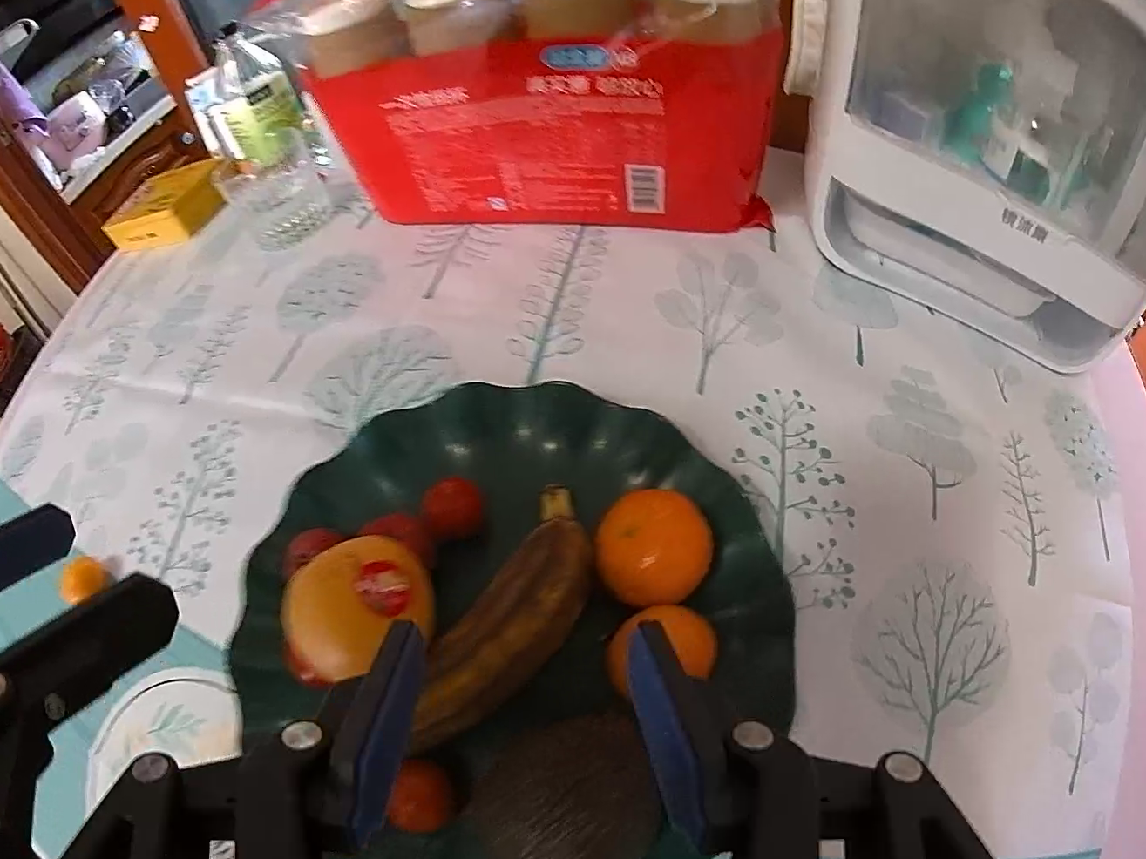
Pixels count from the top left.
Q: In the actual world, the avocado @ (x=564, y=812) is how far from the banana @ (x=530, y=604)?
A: 7.4 cm
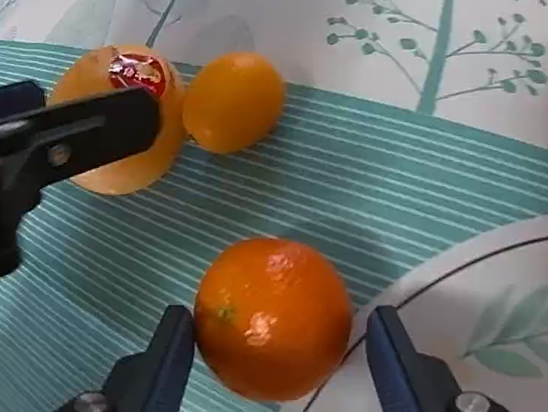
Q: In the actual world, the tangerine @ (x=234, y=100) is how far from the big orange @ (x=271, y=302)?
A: 7.0 cm
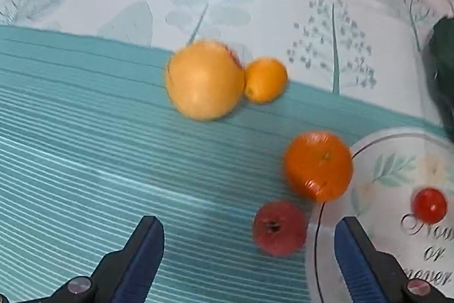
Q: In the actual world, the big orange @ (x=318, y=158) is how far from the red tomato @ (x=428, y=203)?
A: 9.6 cm
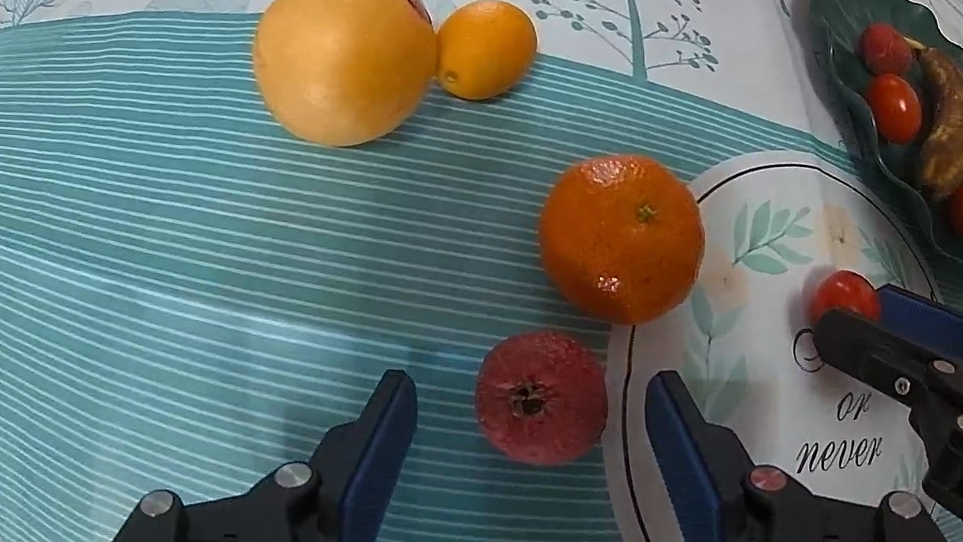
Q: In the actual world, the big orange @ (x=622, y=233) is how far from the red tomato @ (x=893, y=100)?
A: 18.5 cm
